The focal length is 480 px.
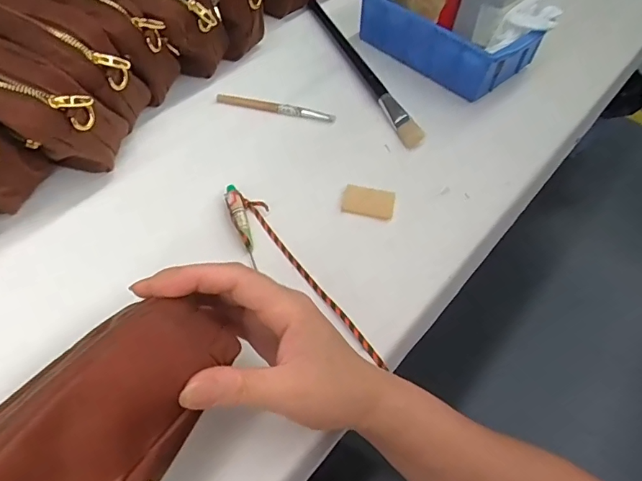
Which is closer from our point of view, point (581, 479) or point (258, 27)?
point (581, 479)

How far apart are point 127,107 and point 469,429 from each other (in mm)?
400

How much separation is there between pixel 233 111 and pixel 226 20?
102mm

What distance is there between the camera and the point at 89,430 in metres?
0.21

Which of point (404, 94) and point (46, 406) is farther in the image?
point (404, 94)

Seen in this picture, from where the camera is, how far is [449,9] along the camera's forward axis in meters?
0.60

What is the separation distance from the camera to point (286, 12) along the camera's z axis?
654 millimetres

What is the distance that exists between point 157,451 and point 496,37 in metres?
0.56

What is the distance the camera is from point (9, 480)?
0.19 m

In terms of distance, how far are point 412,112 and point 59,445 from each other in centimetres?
55.2

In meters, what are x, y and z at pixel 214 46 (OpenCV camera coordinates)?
(-0.118, -0.215, 0.531)

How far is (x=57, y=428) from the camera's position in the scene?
0.20 meters

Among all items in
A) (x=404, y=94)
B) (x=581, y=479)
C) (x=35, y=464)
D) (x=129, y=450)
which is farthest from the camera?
(x=404, y=94)

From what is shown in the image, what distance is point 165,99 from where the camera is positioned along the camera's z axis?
515 mm

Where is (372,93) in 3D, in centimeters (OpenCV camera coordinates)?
(5.9, -16.7, 54.7)

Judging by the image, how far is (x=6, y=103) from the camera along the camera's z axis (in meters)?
0.35

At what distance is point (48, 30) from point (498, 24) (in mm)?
476

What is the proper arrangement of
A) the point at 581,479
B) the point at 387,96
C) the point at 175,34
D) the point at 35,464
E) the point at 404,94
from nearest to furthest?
1. the point at 35,464
2. the point at 581,479
3. the point at 175,34
4. the point at 387,96
5. the point at 404,94

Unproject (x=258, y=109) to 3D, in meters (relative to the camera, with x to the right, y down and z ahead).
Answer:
(-0.069, -0.145, 0.530)

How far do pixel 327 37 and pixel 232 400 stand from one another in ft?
1.68

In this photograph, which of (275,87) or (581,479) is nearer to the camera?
(581,479)

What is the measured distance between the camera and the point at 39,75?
0.37 m

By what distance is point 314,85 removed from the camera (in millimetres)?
550
